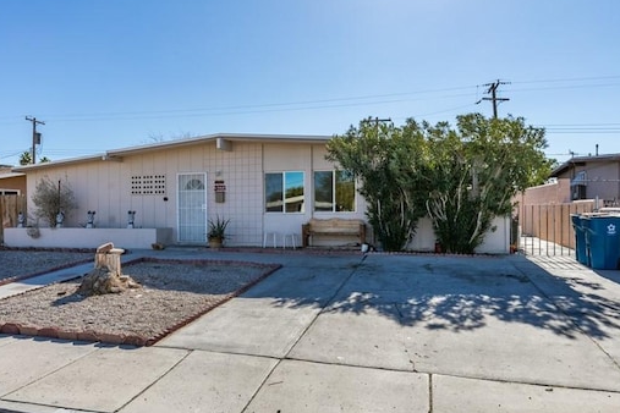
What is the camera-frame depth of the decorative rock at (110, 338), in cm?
537.5
